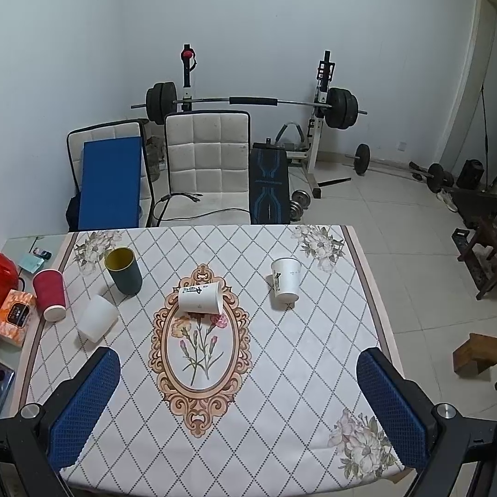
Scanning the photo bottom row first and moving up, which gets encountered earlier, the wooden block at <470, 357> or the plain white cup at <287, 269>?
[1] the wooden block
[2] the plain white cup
[1] the wooden block
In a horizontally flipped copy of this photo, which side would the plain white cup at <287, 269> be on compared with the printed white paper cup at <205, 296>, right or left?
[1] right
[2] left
[2] left
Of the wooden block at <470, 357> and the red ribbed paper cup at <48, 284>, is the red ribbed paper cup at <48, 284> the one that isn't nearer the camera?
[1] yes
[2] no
[2] no
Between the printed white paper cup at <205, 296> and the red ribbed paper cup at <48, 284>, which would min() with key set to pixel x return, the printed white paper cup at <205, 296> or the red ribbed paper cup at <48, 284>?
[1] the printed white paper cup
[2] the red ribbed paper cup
[2] the red ribbed paper cup
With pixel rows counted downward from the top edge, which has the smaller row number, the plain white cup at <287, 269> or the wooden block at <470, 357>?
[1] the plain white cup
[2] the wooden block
[1] the plain white cup
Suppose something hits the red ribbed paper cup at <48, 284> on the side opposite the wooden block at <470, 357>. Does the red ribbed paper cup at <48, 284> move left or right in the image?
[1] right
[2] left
[1] right
